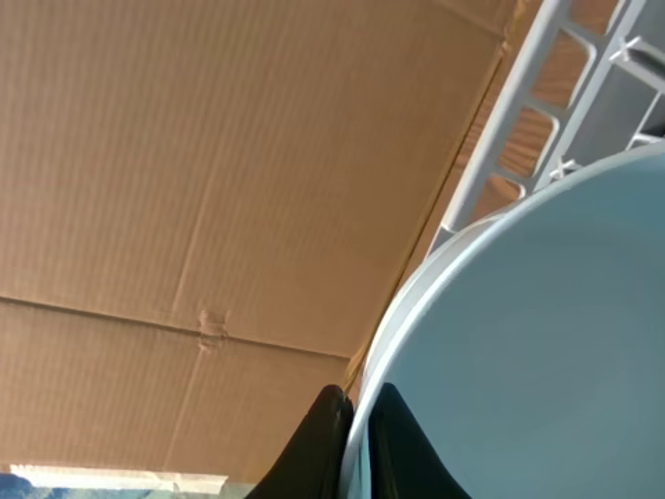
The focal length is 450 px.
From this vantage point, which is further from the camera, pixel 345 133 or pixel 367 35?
pixel 345 133

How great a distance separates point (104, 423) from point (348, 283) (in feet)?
1.000

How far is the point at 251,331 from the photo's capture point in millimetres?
488

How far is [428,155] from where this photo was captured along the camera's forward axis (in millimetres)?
447

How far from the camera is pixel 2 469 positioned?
491 millimetres

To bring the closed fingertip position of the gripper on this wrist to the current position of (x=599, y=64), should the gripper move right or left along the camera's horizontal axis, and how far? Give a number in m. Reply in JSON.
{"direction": "right", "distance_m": 0.136}

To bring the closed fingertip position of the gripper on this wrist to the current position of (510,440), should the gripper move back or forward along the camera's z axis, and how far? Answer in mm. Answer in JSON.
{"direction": "forward", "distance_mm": 25}

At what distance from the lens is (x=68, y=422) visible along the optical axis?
1.594 ft

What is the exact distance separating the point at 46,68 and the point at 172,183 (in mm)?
124

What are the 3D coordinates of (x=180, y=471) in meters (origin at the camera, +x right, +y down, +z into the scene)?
(-0.182, 0.268, 0.547)

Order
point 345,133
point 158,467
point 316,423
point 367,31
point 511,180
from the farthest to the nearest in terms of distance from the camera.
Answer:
point 158,467
point 345,133
point 367,31
point 511,180
point 316,423

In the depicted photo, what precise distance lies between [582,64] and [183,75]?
0.969 ft

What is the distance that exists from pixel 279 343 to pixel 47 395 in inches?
9.36

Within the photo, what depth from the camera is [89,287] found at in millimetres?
431

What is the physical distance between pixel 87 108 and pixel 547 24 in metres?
0.340

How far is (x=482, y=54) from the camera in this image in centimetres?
41.7

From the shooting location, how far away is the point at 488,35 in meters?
0.411

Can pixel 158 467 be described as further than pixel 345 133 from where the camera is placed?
Yes

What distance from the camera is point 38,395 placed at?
1.528ft

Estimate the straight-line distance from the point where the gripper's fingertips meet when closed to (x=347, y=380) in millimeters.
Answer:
467

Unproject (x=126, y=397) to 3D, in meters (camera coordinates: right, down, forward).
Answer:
(-0.219, 0.158, 0.489)

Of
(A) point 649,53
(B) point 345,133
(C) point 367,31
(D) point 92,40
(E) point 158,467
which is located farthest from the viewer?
(E) point 158,467

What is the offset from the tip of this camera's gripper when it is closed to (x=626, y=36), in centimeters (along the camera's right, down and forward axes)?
(14.9, -14.4, 12.8)

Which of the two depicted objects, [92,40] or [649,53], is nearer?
[649,53]

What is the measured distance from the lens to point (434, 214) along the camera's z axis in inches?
18.45

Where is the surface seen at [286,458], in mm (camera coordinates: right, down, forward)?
(-6, 29, 64)

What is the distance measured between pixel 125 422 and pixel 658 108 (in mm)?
553
